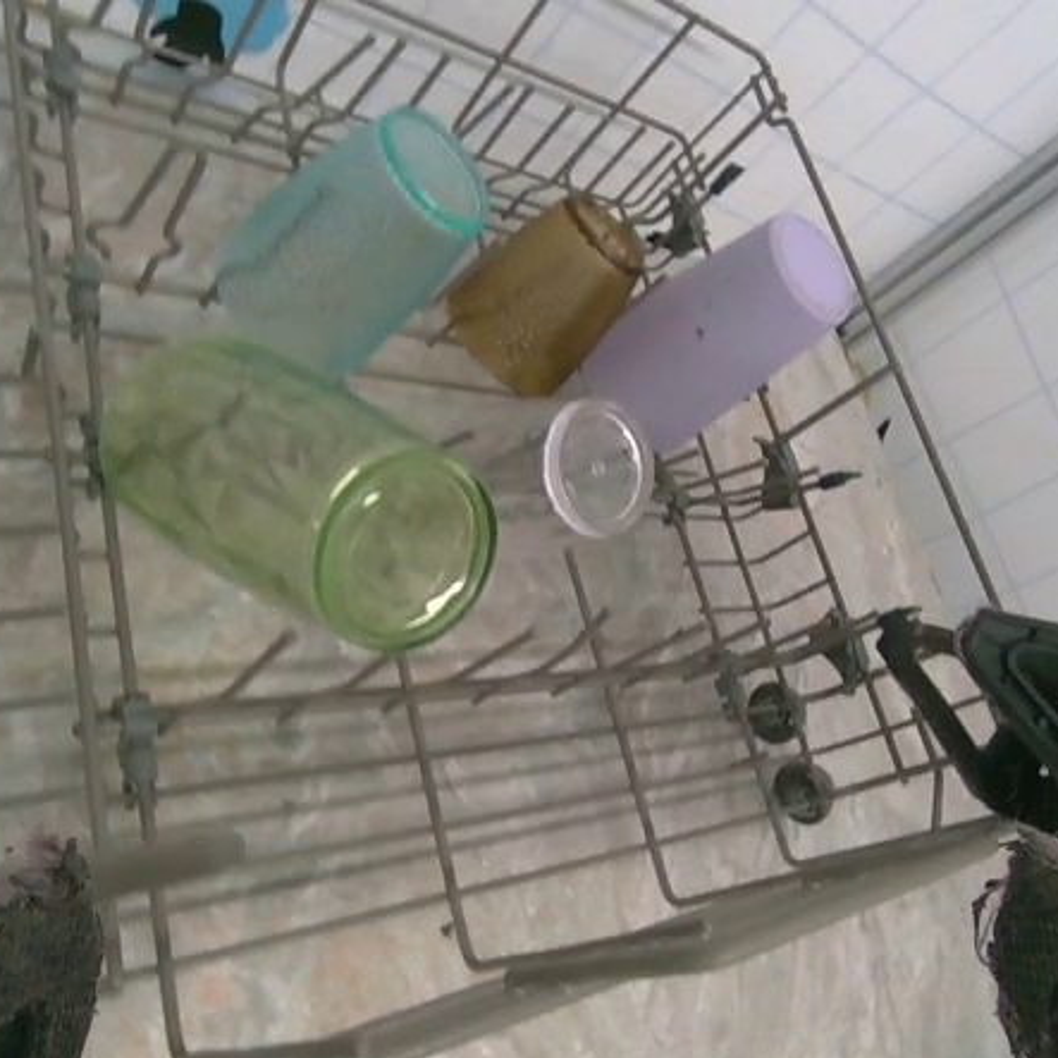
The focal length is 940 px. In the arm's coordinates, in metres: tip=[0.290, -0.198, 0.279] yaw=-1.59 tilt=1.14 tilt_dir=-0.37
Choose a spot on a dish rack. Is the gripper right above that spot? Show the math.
Dish rack: pixel (700, 746)
Spot straight below the gripper: (24, 1056)
Error right in the image ~ 0.301 m
Error up in the image ~ 0.167 m
Image right, in the arm's axes = (cos(yaw), sin(yaw)) = (cos(-1.59), sin(-1.59)) = (-0.019, -1.000)
Image up, in the arm's axes = (-sin(yaw), cos(yaw)) = (1.000, -0.019)
Move = error right * image right + error up * image up = 0.301 * (-0.019, -1.000) + 0.167 * (1.000, -0.019) = (0.161, -0.304) m
New position = tip + move = (0.290, -0.198) + (0.161, -0.304) = (0.451, -0.502) m
Distance to move = sqrt(0.161**2 + (-0.304)**2) = 0.344 m
Lined up (within 0.02 m)? 0.344 >= 0.02, so no
